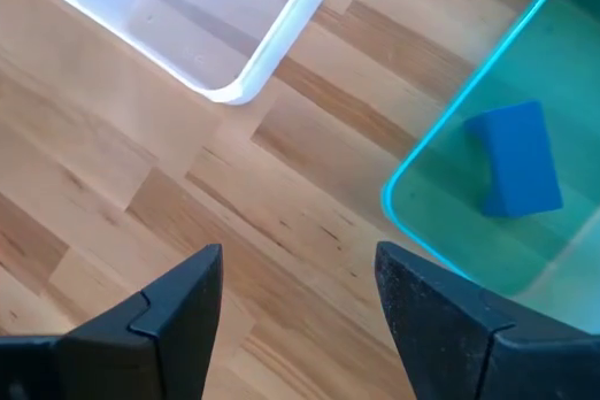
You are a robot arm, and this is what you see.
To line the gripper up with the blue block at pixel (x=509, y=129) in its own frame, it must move 1.8 cm up.
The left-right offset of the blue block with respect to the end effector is 12.3 cm right.
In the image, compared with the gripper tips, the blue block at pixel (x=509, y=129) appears higher.
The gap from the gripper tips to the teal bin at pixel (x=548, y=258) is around 20.9 cm.
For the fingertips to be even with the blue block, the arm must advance 10.7 cm.
